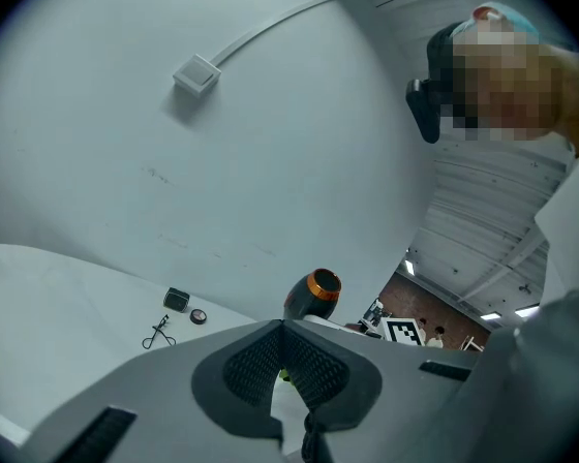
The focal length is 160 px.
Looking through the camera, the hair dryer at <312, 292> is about 227 mm away.
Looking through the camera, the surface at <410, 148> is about 887 mm away.
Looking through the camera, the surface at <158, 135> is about 288 mm away.
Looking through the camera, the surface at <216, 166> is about 393 mm away.
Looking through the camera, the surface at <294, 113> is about 443 mm away.
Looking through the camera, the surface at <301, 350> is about 78 mm away.
